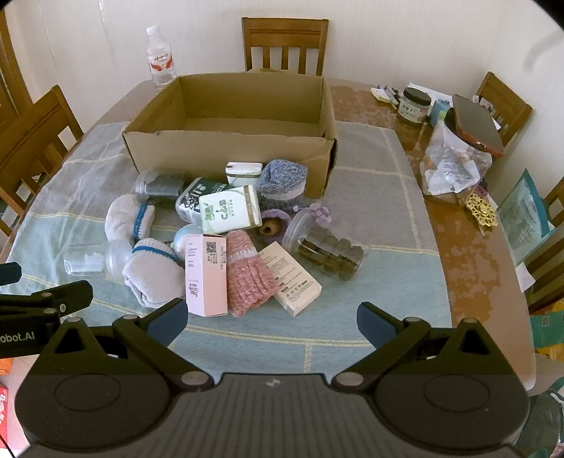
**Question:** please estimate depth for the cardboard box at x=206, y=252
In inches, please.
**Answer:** Depth: 9.7 inches.

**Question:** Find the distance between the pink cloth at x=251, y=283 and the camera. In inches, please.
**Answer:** I'd estimate 9.8 inches.

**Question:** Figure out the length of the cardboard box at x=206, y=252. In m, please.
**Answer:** I'd say 0.078 metres.

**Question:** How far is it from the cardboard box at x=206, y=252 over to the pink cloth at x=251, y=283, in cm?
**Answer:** They're about 5.2 centimetres apart.

